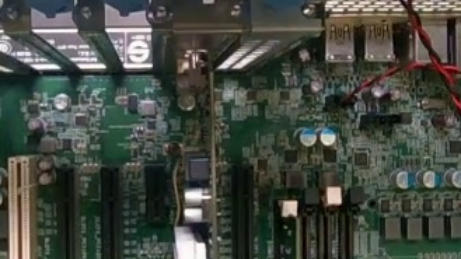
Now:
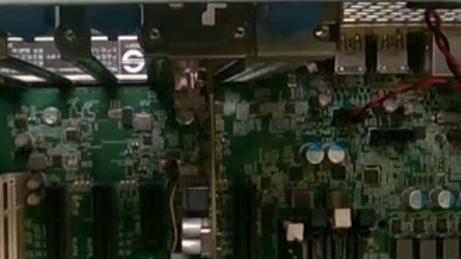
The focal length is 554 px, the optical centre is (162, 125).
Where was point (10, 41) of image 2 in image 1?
[33, 19]
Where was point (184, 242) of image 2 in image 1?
[186, 212]
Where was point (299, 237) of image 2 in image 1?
[293, 213]
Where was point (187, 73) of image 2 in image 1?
[188, 55]
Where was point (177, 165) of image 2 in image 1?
[179, 148]
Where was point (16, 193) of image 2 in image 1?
[29, 173]
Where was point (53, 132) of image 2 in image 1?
[64, 117]
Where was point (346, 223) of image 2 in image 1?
[337, 200]
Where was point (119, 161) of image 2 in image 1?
[125, 145]
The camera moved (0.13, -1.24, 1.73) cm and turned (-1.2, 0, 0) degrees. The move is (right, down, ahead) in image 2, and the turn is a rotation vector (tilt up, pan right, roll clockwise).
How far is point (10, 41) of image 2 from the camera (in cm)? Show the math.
In image 1: (33, 19)
Lens distortion: small
With the camera's turn undone = (33, 19) rotated by (1.2, 0, 0) degrees = (32, 7)
Shift in y = 7 − 41 = -34 px
Pixels from centre = 7 − 125 = -118 px
Depth = (focal length × move down − pixels from centre × move ahead) / shift = (554 × (-1.24) − (-118) × 1.73) / (-34) = (-686.96 − (-204.14)) / (-34) = -482.82 / (-34) = 14.2 cm
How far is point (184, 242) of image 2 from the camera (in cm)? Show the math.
In image 1: (186, 212)
Lens distortion: small
With the camera's turn undone = (186, 212) rotated by (1.2, 0, 0) degrees = (186, 200)
Shift in y = 200 − 242 = -42 px
Pixels from centre = 200 − 125 = 75 px
Depth = (focal length × move down − pixels from centre × move ahead) / shift = (554 × (-1.24) − 75 × 1.73) / (-42) = (-686.96 − 129.75) / (-42) = -816.71 / (-42) = 19.4 cm
